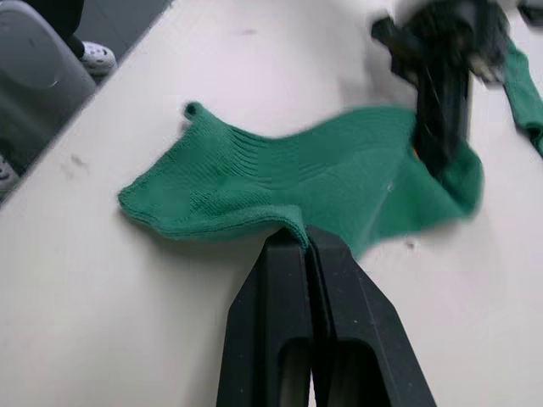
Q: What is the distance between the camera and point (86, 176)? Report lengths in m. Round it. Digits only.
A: 0.12
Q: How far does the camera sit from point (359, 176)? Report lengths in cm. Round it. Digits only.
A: 14
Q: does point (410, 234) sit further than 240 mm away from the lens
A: no
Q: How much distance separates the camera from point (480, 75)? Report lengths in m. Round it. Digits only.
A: 0.19
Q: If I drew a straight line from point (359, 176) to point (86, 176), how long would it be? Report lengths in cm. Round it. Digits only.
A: 11
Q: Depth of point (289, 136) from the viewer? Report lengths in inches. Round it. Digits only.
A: 6
